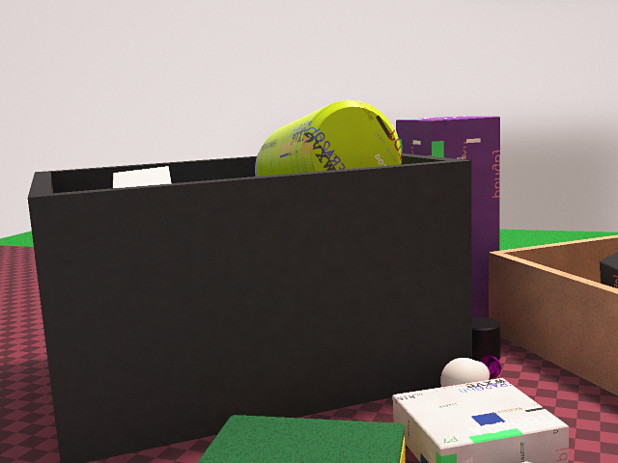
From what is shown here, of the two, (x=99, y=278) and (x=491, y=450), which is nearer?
(x=491, y=450)

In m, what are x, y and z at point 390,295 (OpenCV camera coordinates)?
(0.059, 0.046, 0.492)

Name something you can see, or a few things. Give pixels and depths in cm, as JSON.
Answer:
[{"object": "box", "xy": [480, 425], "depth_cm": 40.1}]

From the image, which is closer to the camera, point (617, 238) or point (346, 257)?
point (346, 257)

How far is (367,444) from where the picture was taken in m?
0.39

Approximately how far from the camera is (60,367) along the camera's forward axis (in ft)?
1.38

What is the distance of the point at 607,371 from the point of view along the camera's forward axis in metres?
0.50

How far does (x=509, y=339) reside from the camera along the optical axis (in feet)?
2.00

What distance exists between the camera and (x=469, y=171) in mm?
499

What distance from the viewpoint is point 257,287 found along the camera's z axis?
1.496 ft

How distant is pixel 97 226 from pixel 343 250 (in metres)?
0.16

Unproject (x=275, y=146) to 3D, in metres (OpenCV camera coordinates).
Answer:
(-0.027, -0.070, 0.563)

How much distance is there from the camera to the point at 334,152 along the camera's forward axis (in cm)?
50.2

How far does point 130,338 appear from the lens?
0.43m

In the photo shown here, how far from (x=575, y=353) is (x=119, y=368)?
339mm

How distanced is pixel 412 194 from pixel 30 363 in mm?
376

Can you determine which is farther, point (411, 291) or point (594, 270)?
point (594, 270)

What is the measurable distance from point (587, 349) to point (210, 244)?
294 millimetres
